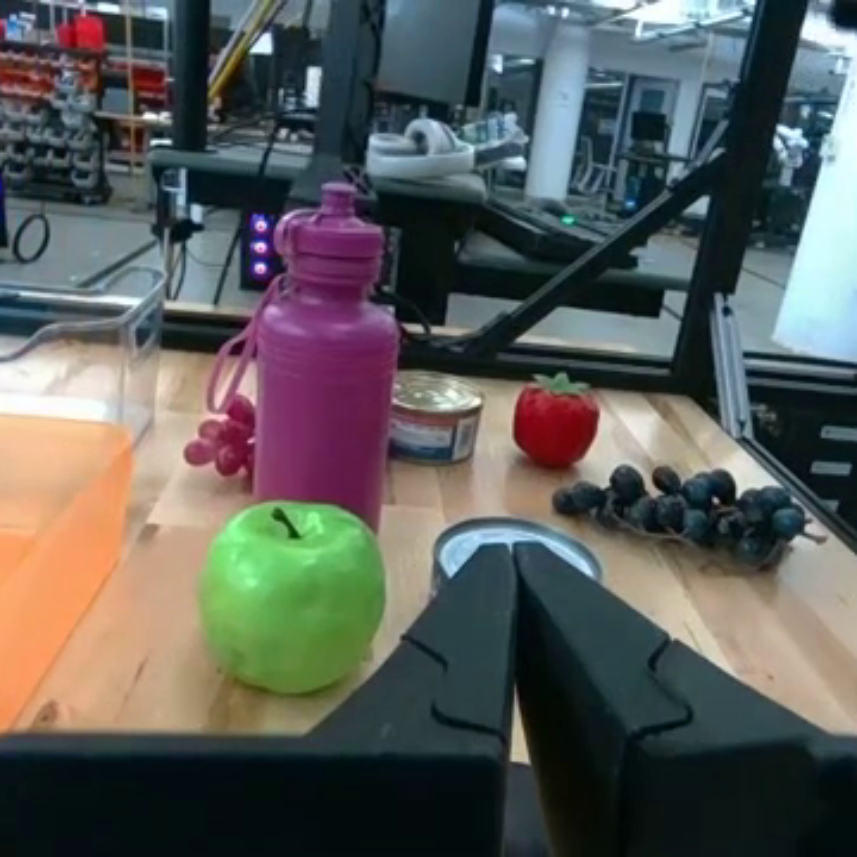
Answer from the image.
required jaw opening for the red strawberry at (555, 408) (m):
0.061
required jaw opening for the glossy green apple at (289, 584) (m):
0.075
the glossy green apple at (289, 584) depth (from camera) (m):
0.299
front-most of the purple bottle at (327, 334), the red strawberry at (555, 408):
purple bottle
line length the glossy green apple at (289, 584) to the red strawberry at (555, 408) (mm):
310
